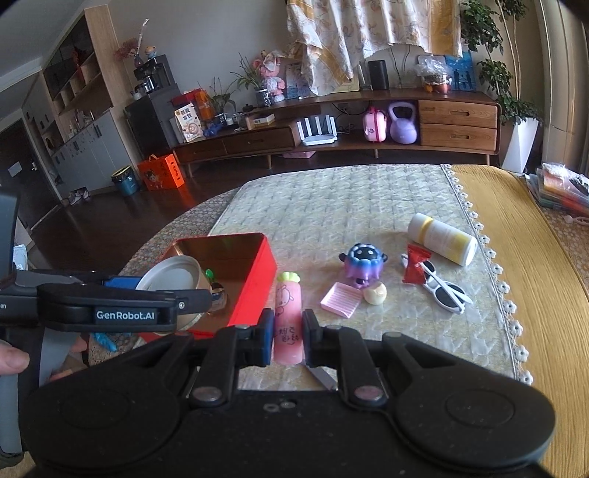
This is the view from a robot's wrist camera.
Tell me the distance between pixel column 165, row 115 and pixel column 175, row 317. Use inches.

97.0 in.

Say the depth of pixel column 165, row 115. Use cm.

202.2 cm.

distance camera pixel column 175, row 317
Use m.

0.147 m.

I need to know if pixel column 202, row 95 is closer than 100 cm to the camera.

Nope.

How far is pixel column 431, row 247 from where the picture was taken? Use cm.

36.1 cm.

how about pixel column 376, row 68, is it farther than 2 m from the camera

Nope.

